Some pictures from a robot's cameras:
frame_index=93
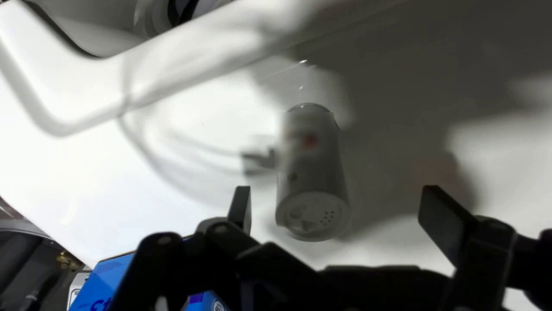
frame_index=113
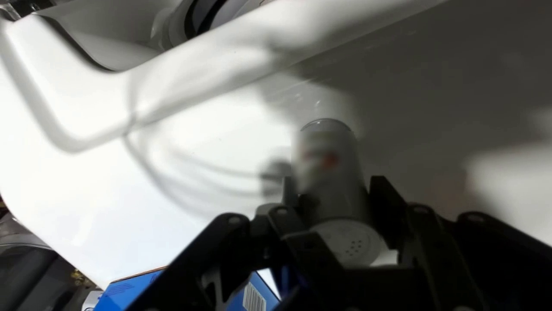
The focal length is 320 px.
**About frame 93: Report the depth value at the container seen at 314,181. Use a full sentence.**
The distance between the lens and the container seen at 314,181 is 16.1 centimetres.

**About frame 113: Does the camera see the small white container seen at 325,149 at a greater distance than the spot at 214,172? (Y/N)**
N.

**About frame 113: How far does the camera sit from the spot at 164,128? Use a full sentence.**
The camera is separated from the spot at 164,128 by 23.6 centimetres.

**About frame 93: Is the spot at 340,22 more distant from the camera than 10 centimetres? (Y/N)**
Y.

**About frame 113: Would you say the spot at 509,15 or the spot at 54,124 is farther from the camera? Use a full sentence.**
Of the spot at 509,15 and the spot at 54,124, the one with the larger depth is the spot at 54,124.

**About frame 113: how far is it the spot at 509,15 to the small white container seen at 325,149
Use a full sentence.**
The spot at 509,15 and the small white container seen at 325,149 are 12.8 centimetres apart.

